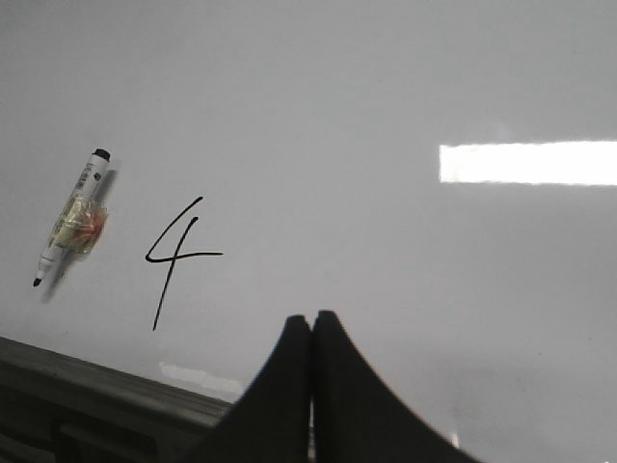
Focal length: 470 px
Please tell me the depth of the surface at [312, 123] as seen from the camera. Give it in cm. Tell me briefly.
I'd say 37.9 cm.

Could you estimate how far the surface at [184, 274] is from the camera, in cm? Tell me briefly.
Around 37.6 cm.

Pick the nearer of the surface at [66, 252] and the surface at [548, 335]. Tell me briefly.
The surface at [548, 335] is nearer.

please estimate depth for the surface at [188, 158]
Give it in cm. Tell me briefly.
Estimated at 42.2 cm.

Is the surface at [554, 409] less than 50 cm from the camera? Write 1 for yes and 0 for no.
1

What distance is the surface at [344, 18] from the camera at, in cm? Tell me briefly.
The camera is 40.8 cm from the surface at [344, 18].

